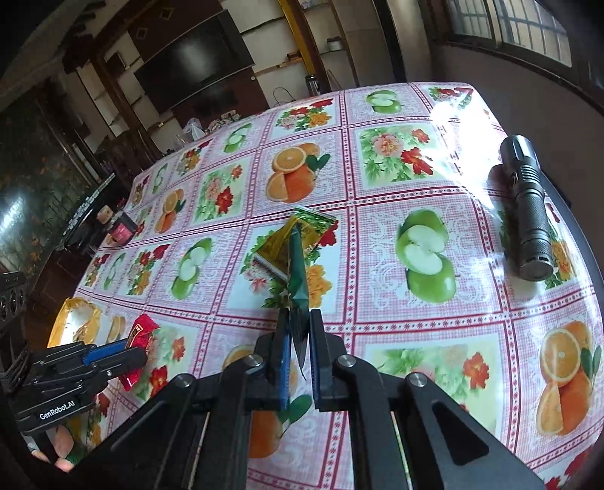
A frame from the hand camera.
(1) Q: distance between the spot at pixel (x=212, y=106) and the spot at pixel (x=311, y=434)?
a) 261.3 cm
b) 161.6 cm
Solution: a)
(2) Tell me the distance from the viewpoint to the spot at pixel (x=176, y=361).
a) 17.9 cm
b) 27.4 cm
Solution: a)
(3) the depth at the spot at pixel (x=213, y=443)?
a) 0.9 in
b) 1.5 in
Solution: b)
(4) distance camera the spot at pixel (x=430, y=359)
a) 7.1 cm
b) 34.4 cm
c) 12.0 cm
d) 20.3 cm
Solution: c)
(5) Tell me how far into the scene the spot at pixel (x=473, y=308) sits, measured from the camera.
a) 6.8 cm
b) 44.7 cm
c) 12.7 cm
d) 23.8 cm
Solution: c)
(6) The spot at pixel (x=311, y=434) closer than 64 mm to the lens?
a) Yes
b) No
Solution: b)
